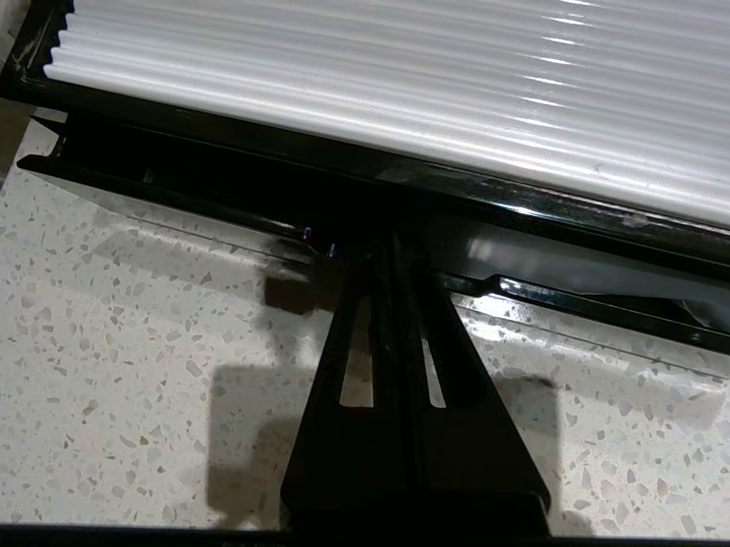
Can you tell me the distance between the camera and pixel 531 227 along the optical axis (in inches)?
4.18

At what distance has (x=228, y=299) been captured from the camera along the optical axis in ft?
0.580

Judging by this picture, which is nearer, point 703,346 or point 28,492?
point 703,346

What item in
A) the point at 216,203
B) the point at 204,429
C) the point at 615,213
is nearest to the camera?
the point at 615,213

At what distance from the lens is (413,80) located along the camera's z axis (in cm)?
11.2

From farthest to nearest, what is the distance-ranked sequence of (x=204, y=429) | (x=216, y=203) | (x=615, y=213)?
(x=204, y=429) → (x=216, y=203) → (x=615, y=213)

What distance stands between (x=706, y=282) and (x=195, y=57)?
128 mm

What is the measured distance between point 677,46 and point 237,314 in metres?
0.146

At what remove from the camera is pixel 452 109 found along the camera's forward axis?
109 millimetres

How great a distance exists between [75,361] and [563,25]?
186 millimetres

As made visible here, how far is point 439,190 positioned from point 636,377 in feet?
0.342

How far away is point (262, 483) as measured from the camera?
6.44 inches

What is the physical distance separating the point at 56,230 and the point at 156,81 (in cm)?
10.3

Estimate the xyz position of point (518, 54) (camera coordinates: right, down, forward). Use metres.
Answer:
(0.034, -0.049, 0.112)

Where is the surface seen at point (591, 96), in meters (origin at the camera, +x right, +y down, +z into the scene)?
(0.049, -0.038, 0.108)

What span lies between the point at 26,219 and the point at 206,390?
10.2 cm

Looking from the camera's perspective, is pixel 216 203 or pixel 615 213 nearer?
pixel 615 213

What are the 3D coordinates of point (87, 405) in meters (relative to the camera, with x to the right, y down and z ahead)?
(-0.100, 0.048, 0.174)

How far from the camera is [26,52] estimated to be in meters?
0.121

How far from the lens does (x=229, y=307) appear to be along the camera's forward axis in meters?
0.176

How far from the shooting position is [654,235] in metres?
0.101

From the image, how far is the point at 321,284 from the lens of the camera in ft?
0.573

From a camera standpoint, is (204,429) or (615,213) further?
(204,429)
